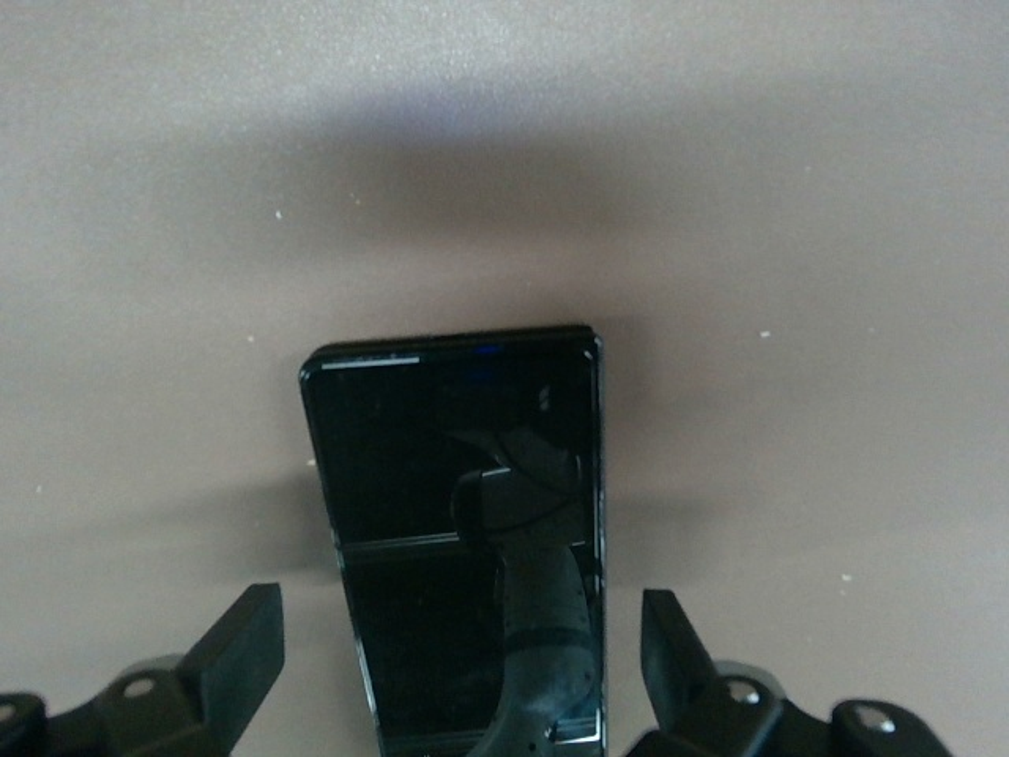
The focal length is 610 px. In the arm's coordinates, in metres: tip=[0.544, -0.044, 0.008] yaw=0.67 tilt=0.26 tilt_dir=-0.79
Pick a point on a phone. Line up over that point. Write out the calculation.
Phone: at (459, 538)
Spot straight below the gripper: (468, 591)
Offset right in the picture ~ -0.002 m
Offset up in the picture ~ 0.017 m
Picture right, in the arm's axes = (cos(yaw), sin(yaw)) = (cos(0.67), sin(0.67)) = (0.784, 0.621)
Picture up, in the arm's axes = (-sin(yaw), cos(yaw)) = (-0.621, 0.784)
Move = offset right * picture right + offset up * picture up = -0.002 * (0.784, 0.621) + 0.017 * (-0.621, 0.784) = (-0.012, 0.012) m
New position = tip + move = (0.544, -0.044) + (-0.012, 0.012) = (0.532, -0.032) m
Distance to move = sqrt((-0.012)**2 + 0.012**2) = 0.017 m
Lined up before moving (within 0.02 m)? 0.017 < 0.02, so yes
